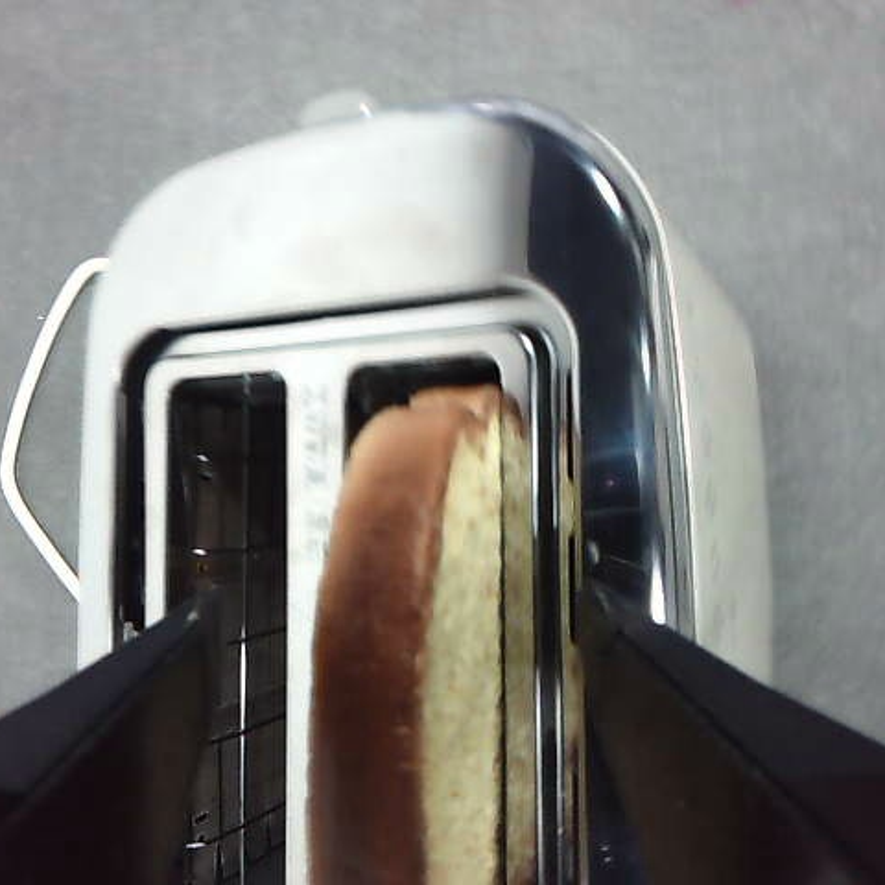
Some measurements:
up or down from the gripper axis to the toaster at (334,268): up
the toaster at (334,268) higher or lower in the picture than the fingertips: higher
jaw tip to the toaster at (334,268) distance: 97 mm
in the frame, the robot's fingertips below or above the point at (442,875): above
